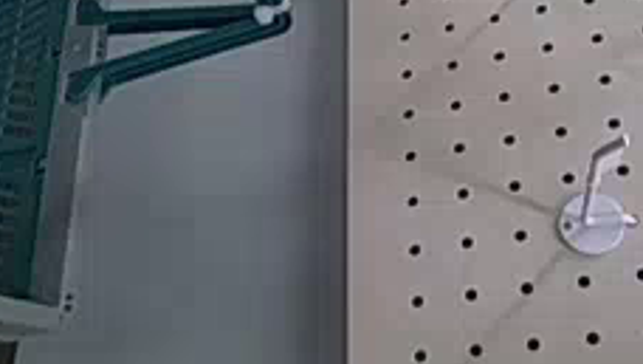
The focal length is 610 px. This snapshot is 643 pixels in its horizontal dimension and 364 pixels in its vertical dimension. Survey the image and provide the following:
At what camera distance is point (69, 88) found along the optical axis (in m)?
0.35

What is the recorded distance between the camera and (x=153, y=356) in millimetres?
412

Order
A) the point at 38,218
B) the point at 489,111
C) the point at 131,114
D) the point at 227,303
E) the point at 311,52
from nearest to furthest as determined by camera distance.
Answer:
the point at 38,218 → the point at 489,111 → the point at 227,303 → the point at 311,52 → the point at 131,114

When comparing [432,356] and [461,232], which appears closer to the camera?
[432,356]

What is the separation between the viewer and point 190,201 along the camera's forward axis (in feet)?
1.48

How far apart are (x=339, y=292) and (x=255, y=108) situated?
0.517 ft

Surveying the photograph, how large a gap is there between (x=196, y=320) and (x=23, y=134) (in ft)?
0.48

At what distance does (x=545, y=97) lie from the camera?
0.34 m

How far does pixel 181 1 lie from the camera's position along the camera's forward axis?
0.54 m

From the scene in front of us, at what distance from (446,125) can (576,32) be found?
3.78 inches

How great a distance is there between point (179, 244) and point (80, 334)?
0.296ft

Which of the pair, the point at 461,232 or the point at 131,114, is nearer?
the point at 461,232

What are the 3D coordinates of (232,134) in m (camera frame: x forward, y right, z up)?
(0.459, -0.061, 0.034)

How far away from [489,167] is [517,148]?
19 mm

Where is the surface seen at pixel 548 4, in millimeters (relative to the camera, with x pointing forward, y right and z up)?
(364, 139, 110)

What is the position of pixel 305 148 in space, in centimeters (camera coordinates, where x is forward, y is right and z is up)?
(43.0, -0.9, 2.3)

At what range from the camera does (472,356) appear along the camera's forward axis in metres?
0.29

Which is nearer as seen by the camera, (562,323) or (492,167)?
(562,323)

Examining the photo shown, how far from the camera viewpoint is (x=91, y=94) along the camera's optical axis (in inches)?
13.49

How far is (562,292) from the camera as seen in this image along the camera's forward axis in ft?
0.95

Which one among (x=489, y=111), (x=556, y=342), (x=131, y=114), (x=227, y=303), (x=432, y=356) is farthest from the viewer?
(x=131, y=114)

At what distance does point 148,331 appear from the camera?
0.42 m

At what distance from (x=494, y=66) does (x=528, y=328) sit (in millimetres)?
160
